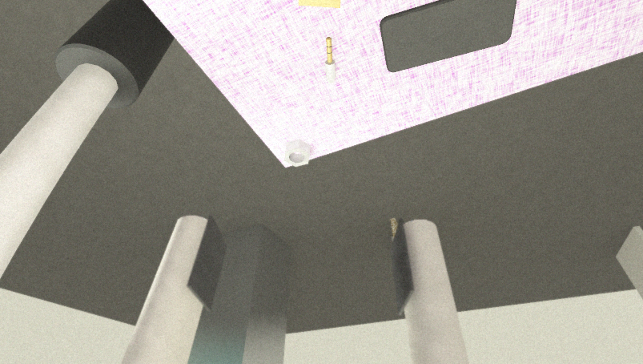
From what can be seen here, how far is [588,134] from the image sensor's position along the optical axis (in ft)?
5.30

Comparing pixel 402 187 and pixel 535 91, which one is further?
pixel 402 187

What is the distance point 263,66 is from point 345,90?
111 mm

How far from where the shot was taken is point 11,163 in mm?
267

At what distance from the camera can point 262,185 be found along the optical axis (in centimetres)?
197.4

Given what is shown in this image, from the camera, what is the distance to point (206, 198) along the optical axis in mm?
2085

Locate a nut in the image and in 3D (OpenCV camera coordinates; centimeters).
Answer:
[295, 156], at (-4.3, -4.1, 51.0)

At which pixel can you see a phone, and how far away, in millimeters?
(448, 27), 344 millimeters

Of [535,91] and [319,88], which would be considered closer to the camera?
[319,88]

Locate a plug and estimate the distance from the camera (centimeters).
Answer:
(330, 62), 37.9 centimeters

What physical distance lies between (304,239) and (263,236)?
0.37m

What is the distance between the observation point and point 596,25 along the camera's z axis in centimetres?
34.8

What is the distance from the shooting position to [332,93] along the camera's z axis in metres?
0.42

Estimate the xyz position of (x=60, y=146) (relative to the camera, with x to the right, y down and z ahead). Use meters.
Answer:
(-0.249, -0.034, 0.302)

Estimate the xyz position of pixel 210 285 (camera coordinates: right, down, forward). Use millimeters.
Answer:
(-40, 37, 113)

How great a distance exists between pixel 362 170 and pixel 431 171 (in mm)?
415

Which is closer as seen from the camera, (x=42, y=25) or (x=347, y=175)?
(x=42, y=25)

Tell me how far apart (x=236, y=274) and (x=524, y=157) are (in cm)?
194.6

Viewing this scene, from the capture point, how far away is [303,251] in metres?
2.68

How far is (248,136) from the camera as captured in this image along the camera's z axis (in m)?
1.65
